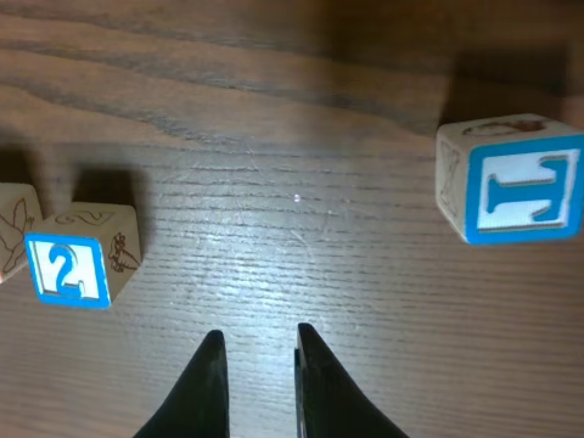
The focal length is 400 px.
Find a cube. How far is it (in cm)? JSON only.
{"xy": [515, 158], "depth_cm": 10.4}
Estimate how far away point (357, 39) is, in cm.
12.6
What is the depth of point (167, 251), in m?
0.17
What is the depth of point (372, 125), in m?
0.14
